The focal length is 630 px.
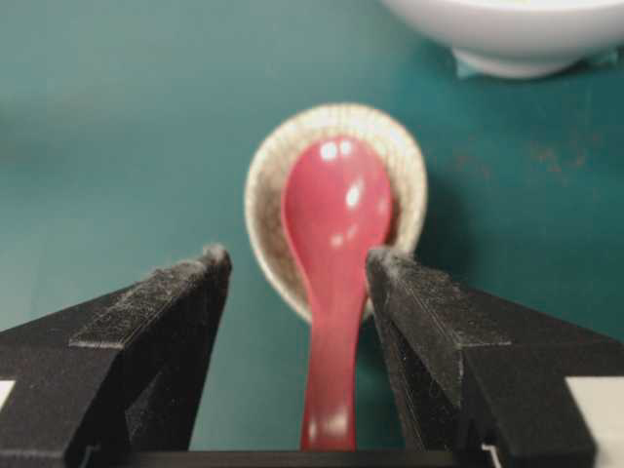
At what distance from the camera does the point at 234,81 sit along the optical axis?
293 millimetres

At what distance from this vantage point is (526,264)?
0.724ft

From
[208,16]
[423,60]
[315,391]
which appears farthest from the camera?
[208,16]

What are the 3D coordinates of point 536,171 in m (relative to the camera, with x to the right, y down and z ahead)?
(0.087, -0.027, 0.242)

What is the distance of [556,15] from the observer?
197 mm

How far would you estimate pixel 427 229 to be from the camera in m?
0.23

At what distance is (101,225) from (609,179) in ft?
0.65

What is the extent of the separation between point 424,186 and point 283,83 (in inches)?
4.20

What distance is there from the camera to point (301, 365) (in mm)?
212

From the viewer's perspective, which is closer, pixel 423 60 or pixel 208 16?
pixel 423 60

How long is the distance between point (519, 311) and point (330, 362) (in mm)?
77

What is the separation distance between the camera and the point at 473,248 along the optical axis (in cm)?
22.7

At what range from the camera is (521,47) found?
21.9cm

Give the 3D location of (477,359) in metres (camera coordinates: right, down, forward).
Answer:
(0.023, 0.016, 0.086)

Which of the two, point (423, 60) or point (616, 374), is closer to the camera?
point (616, 374)

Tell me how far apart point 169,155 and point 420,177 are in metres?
0.12

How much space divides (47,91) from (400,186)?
189mm

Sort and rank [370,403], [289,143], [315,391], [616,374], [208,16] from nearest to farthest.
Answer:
[616,374], [315,391], [370,403], [289,143], [208,16]

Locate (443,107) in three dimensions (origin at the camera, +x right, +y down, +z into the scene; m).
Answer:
(0.057, -0.057, 0.266)

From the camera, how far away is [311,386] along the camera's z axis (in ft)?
0.55

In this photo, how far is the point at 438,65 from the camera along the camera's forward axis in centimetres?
28.0

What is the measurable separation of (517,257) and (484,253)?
0.01m

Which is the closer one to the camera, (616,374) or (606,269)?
(616,374)
